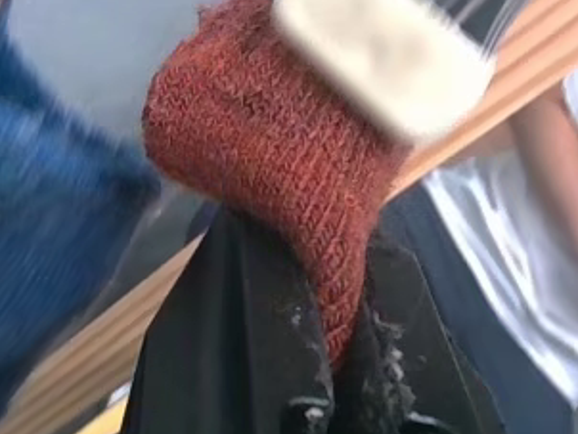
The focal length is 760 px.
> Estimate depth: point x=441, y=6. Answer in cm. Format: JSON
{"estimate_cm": 7.2}
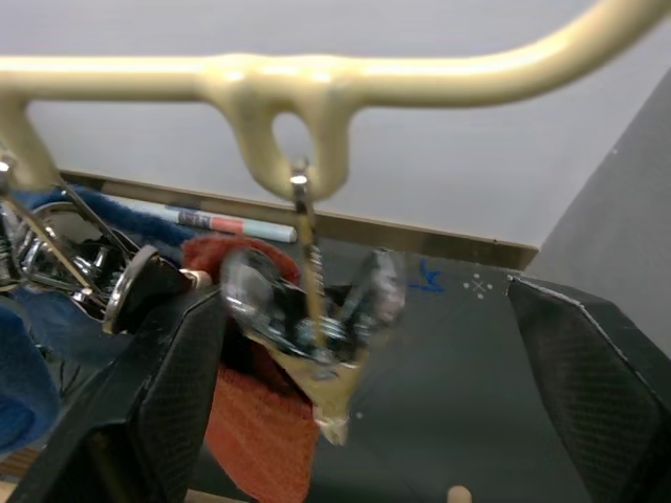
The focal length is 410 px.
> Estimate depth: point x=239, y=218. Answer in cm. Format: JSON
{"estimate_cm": 101.4}
